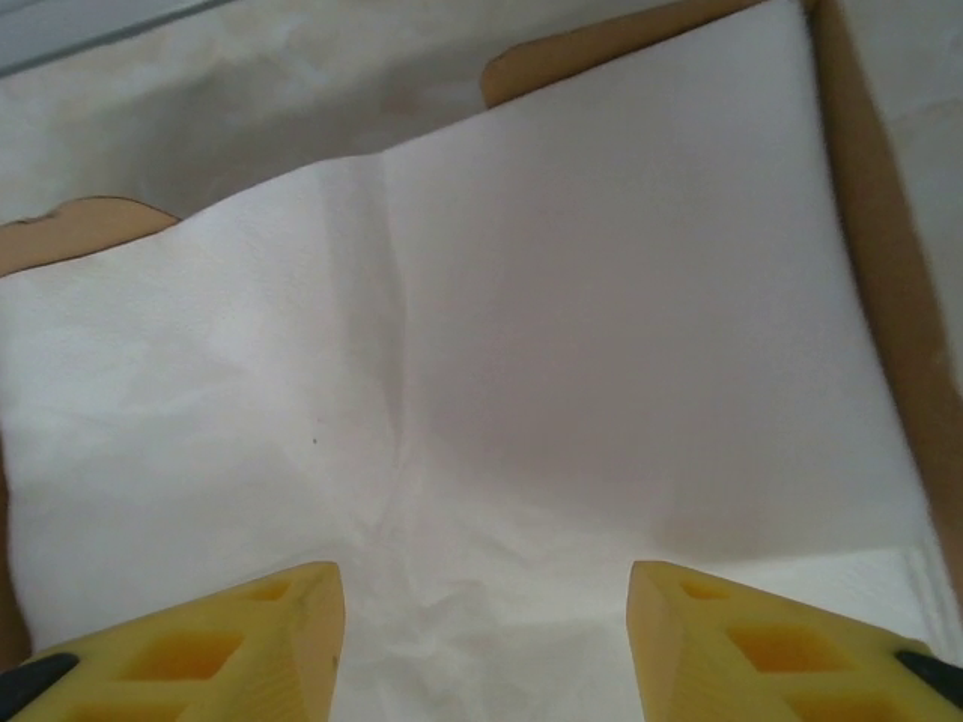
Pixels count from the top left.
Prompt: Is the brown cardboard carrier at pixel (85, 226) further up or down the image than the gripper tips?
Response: up

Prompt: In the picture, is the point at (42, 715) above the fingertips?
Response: no

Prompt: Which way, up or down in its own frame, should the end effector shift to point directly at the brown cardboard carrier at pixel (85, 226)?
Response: up

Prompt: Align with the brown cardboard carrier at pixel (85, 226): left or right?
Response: left

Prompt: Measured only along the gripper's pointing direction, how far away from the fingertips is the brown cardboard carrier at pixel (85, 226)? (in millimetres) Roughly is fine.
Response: 66mm

